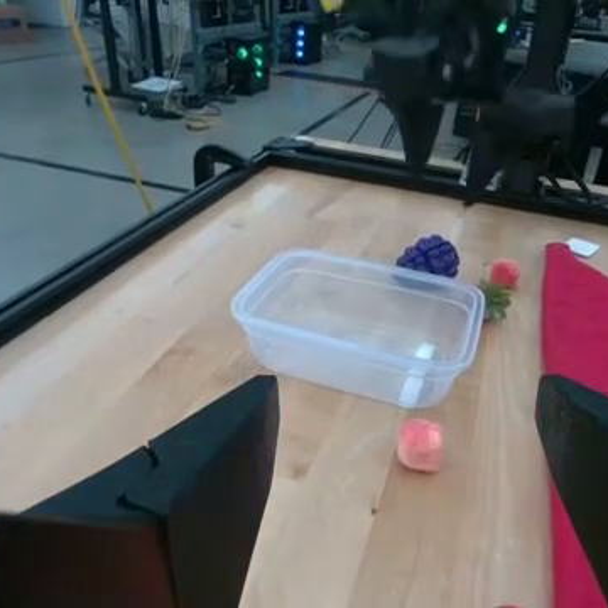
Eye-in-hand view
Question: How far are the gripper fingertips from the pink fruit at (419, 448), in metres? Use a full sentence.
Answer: The gap between the jaw tips and the pink fruit at (419, 448) is about 0.225 metres.

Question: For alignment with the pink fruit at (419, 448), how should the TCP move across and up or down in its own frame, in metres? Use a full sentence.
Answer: To line the gripper up with the pink fruit at (419, 448) in its own frame, it should move 0.023 metres right and 0.133 metres down.

